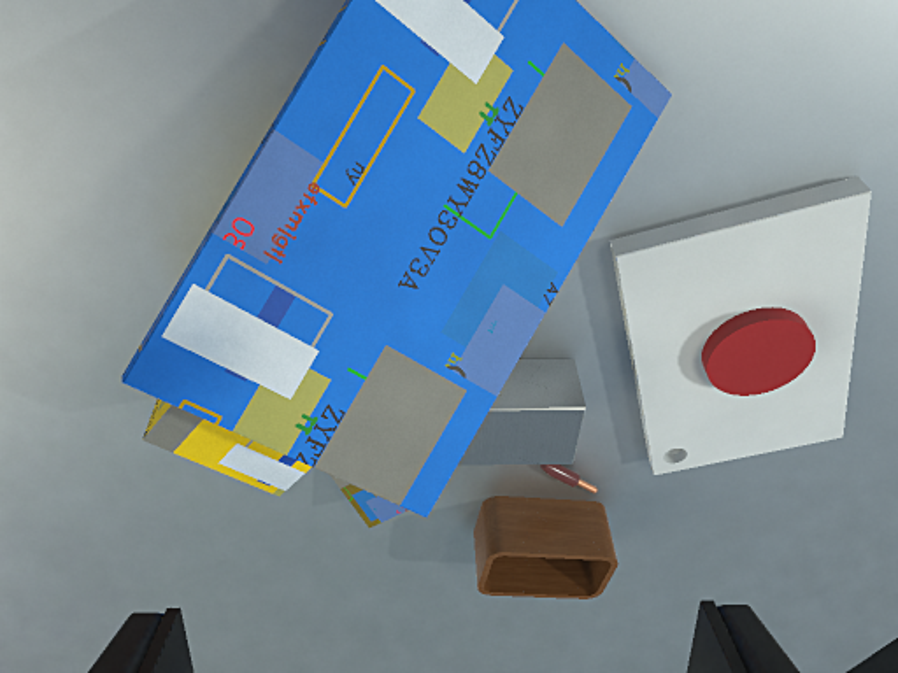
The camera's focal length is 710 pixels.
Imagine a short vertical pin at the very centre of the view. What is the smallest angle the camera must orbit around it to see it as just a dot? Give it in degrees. 42 deg
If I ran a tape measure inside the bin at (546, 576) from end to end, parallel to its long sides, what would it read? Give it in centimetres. 7.2 cm
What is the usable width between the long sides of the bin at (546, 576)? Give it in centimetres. 4.2 cm
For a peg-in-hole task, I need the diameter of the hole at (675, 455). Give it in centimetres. 1.4 cm
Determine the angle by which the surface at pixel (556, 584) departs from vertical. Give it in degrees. 0 deg
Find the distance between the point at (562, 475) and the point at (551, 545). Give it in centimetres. 4.3 cm
